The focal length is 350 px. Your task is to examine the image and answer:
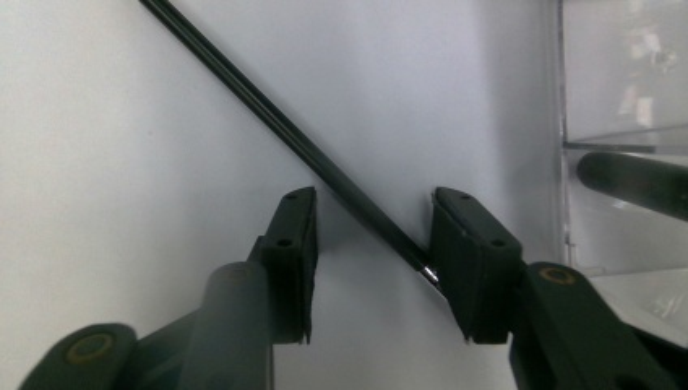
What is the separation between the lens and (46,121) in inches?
4.17

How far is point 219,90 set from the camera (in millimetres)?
103

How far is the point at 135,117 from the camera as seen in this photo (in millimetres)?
105

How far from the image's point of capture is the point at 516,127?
0.10 m

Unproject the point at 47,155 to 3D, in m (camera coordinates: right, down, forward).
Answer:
(-0.091, -0.012, 0.108)

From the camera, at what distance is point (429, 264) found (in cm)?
11.0

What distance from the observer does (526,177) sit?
0.10 meters

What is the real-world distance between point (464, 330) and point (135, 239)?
0.329ft

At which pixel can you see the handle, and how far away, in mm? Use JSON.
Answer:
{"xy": [268, 114], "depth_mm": 102}

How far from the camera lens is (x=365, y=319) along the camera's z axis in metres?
0.11

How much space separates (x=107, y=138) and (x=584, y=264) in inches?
5.93

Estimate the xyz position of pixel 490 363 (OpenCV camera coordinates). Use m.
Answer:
(0.049, 0.056, 0.116)

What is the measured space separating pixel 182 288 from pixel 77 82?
0.229ft

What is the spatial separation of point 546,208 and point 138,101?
0.415ft

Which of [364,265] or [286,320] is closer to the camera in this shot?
[286,320]

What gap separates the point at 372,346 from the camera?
0.380ft

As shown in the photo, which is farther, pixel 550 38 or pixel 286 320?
pixel 550 38

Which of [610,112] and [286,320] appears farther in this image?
[610,112]
